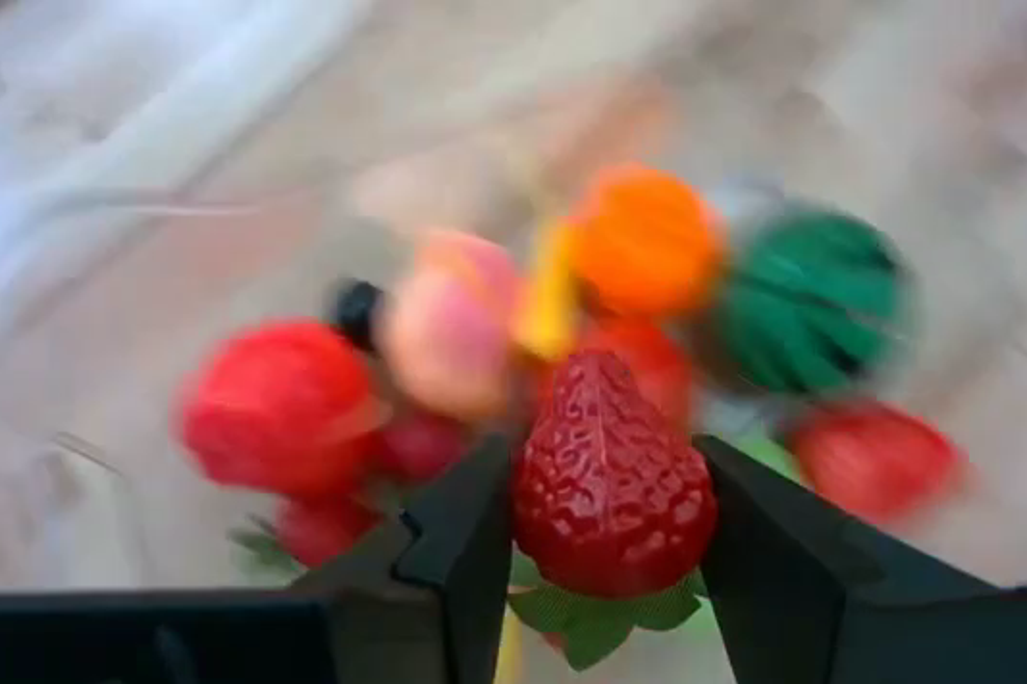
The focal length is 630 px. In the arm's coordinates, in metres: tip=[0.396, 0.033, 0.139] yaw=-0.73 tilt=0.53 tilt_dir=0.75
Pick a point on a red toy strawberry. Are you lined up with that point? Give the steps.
Red toy strawberry: pixel (607, 473)
Going straight down, the gripper lands at: (600, 461)
Offset right in the image ≈ -0.001 m
Offset up in the image ≈ -0.001 m
Image right, in the arm's axes = (cos(yaw), sin(yaw)) = (cos(-0.73), sin(-0.73)) = (0.745, -0.667)
Image up, in the arm's axes = (-sin(yaw), cos(yaw)) = (0.667, 0.745)
Move = offset right * image right + offset up * image up = -0.001 * (0.745, -0.667) + (-0.001) * (0.667, 0.745) = (-0.001, 0.000) m
Goal = tip + move = (0.396, 0.033) + (-0.001, 0.000) = (0.395, 0.033) m
Length of the move = sqrt((-0.001)^2 + 0.000^2) = 0.001 m
Lined up (within 0.02 m)? 0.001 < 0.02, so yes
